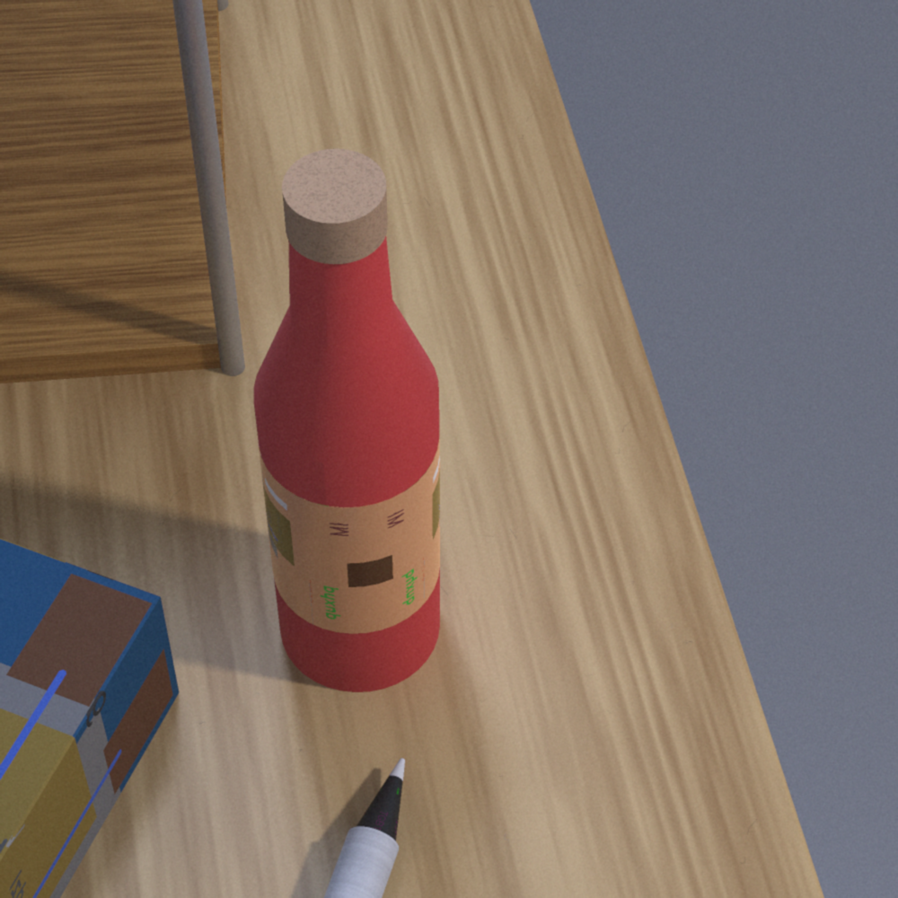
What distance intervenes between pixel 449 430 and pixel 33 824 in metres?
0.251

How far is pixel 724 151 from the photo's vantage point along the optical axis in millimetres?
2146

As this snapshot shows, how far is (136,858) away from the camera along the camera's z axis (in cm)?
72.3

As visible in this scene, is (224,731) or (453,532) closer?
(224,731)

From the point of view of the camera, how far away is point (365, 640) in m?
0.736

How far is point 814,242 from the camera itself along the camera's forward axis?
6.784 ft

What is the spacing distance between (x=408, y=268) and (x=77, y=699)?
28.1cm

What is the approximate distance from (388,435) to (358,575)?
0.070 meters

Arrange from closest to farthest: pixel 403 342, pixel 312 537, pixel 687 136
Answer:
pixel 403 342, pixel 312 537, pixel 687 136

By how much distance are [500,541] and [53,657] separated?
0.622ft

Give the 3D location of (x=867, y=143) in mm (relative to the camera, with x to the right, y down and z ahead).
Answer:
(433, -316, 2154)

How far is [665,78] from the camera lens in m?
2.213

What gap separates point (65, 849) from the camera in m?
0.703

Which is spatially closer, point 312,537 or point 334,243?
point 334,243

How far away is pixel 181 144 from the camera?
91.6 centimetres

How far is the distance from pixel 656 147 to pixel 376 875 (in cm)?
153.6

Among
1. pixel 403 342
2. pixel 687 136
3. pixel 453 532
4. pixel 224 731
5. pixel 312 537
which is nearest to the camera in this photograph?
pixel 403 342

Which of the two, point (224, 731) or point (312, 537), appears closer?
point (312, 537)

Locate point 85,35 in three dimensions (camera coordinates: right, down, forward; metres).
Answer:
(-0.167, -0.190, 0.959)

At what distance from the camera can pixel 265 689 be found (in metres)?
0.765

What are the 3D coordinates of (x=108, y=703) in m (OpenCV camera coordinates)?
(-0.114, 0.085, 0.697)

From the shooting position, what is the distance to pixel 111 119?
925mm

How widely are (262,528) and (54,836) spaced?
16.5 centimetres
